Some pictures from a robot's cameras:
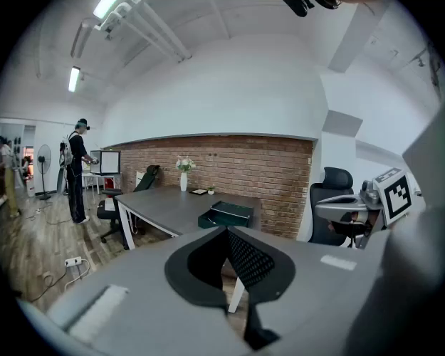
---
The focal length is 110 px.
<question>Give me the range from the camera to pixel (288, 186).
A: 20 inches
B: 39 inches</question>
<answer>B: 39 inches</answer>
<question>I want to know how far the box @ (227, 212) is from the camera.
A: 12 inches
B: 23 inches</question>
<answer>B: 23 inches</answer>
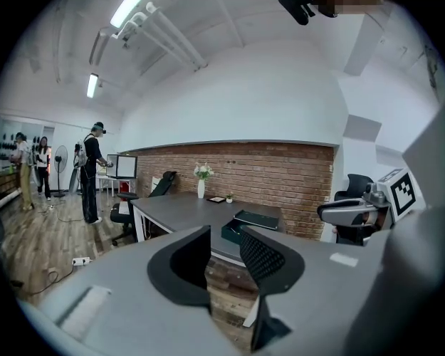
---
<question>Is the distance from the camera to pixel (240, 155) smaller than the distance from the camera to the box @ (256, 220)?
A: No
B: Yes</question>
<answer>A: No</answer>
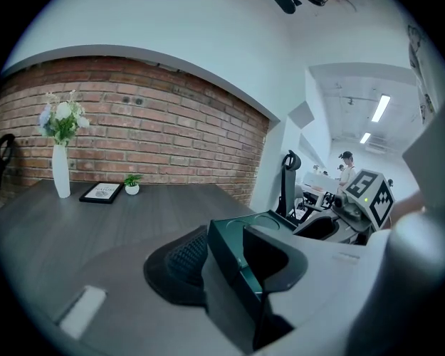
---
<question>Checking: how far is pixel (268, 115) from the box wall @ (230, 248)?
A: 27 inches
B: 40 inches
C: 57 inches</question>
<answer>B: 40 inches</answer>
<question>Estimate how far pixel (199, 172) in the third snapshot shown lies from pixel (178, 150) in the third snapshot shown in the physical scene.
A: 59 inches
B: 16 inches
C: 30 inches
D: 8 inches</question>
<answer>D: 8 inches</answer>
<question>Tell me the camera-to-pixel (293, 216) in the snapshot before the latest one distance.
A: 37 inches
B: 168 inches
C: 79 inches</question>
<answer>A: 37 inches</answer>
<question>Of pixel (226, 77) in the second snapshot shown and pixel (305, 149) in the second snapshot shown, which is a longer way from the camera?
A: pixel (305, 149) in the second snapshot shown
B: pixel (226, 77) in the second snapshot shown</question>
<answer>B: pixel (226, 77) in the second snapshot shown</answer>
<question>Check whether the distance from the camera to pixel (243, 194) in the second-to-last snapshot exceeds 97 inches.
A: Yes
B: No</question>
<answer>B: No</answer>
